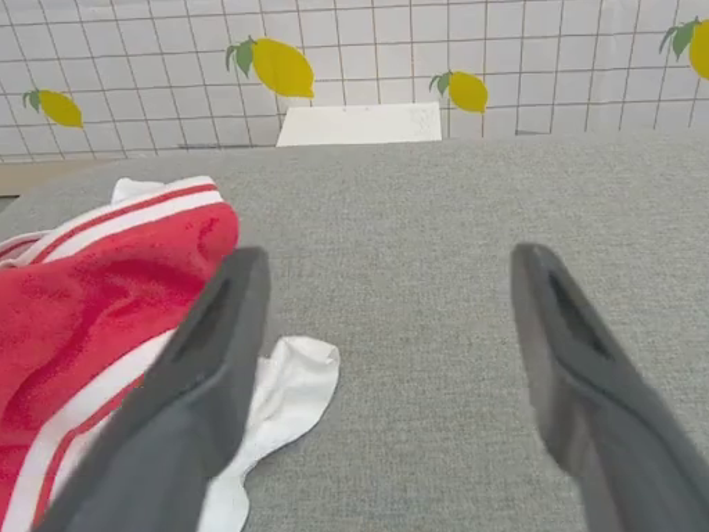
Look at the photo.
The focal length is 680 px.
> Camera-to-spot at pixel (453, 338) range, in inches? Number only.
11.8
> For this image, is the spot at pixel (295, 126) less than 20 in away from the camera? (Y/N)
N.
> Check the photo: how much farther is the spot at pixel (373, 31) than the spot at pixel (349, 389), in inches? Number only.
24.2
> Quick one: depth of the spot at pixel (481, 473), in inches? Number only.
9.8
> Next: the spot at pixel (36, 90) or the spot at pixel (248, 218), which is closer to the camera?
spot at pixel (248, 218)
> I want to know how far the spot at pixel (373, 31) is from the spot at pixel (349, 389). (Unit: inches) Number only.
28.2
